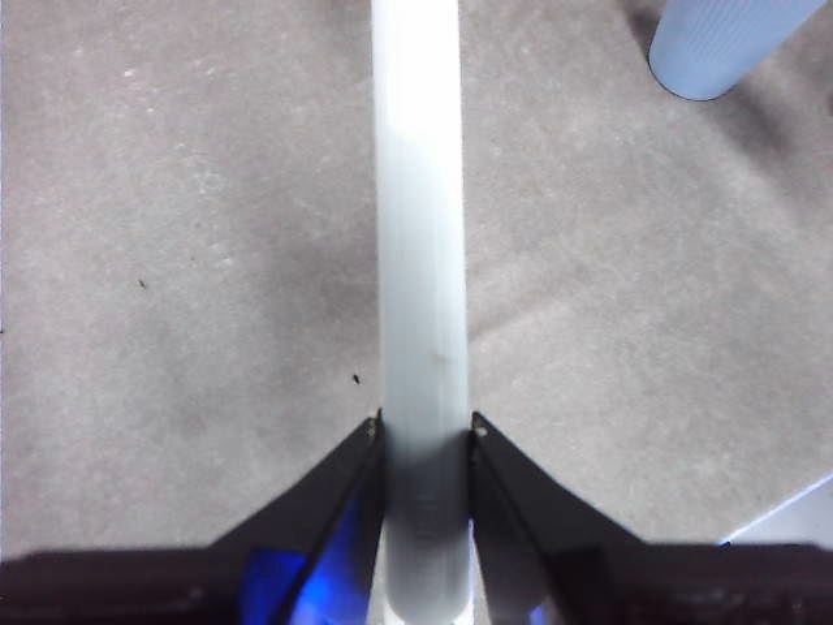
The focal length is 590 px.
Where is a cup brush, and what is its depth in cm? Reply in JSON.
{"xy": [419, 235], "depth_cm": 11.5}
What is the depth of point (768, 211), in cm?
35.2
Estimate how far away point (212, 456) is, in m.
0.294
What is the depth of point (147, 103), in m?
0.355
